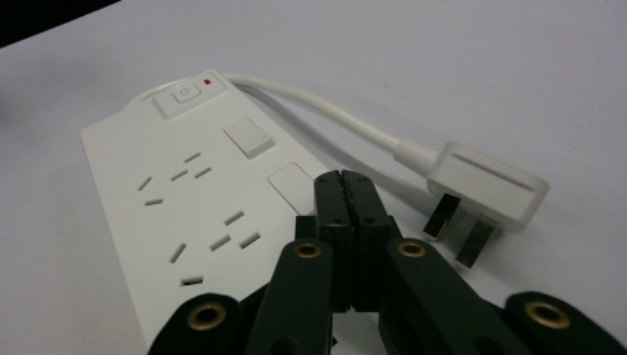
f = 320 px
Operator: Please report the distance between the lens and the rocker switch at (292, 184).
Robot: Close to 13 centimeters.
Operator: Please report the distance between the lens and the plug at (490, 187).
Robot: Close to 10 centimeters.
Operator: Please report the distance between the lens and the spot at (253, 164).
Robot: Close to 14 centimeters.
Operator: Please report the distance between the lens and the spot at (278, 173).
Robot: Close to 13 centimeters.
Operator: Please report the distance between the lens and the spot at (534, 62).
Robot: Close to 20 centimeters.
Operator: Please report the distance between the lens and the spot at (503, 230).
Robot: Close to 12 centimeters.
